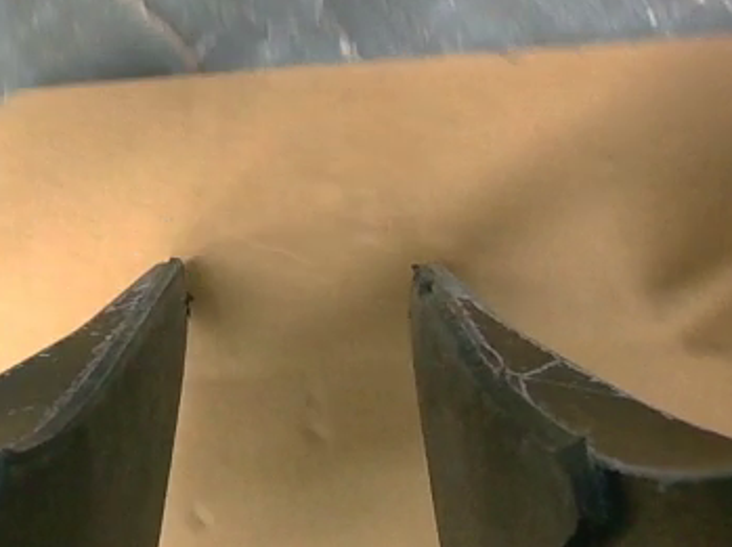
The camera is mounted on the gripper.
Estimate depth: the spot at (399,416). Answer: 16.1 centimetres
Estimate depth: the spot at (238,154). Answer: 15.6 centimetres
Estimate depth: the spot at (395,330). Answer: 16.0 centimetres
Estimate depth: the spot at (600,447). Answer: 7.3 centimetres
